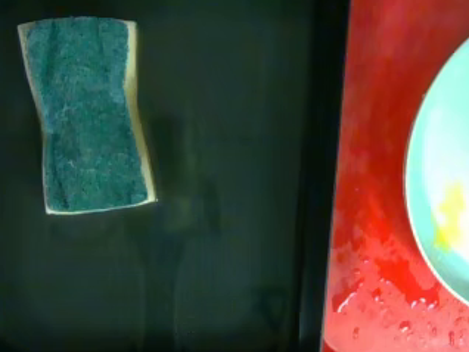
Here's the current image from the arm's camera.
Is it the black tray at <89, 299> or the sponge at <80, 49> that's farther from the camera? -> In terms of distance to the camera, between the black tray at <89, 299> and the sponge at <80, 49> the larger belongs to the black tray.
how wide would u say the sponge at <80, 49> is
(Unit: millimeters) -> Measured across, the sponge at <80, 49> comes to 45 mm.
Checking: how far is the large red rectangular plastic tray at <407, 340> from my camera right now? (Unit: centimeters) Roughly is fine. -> The large red rectangular plastic tray at <407, 340> appears at a camera distance of 30 cm.
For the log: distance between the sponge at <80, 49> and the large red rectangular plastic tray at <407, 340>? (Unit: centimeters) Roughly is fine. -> The distance separating the sponge at <80, 49> and the large red rectangular plastic tray at <407, 340> is roughly 25 cm.
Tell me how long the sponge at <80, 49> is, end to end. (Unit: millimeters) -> Lengthwise, the sponge at <80, 49> comes in at around 89 mm.
